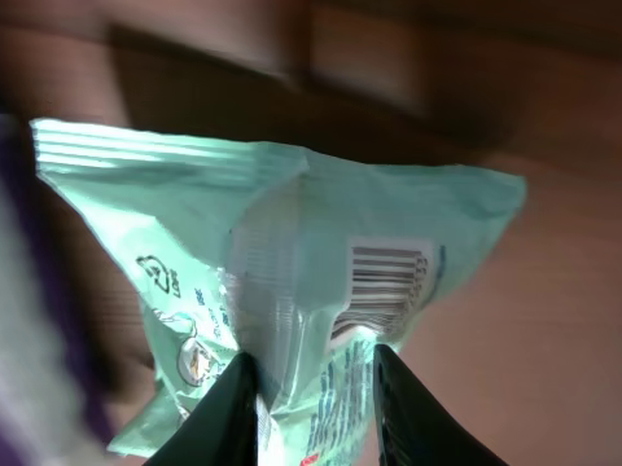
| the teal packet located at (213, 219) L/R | left |
